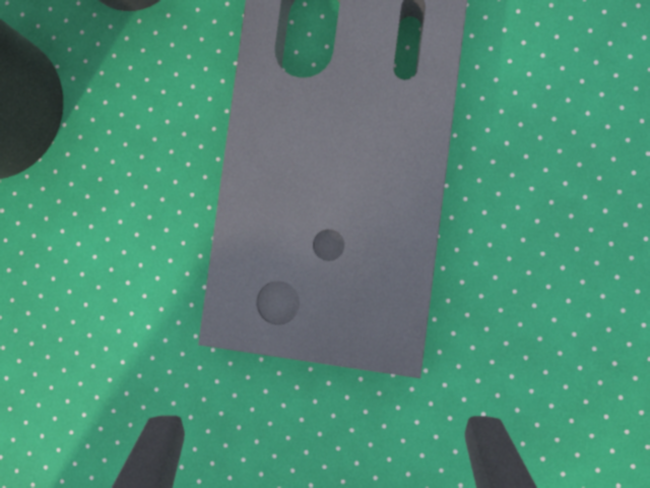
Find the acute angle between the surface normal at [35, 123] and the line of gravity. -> Approximately 87°.
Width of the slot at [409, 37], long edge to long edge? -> Approximately 1.1 centimeters.
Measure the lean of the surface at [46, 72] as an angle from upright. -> Approximately 3°.
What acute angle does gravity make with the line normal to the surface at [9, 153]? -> Approximately 87°.
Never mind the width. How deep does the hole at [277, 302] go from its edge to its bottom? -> Approximately 0.4 centimeters.
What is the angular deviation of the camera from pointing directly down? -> Approximately 6°.
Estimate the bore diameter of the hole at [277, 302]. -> Approximately 2.0 centimeters.
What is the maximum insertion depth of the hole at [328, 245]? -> Approximately 0.5 centimeters.
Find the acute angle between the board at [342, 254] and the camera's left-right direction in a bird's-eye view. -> Approximately 83°.
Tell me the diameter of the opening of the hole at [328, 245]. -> Approximately 1.4 centimeters.
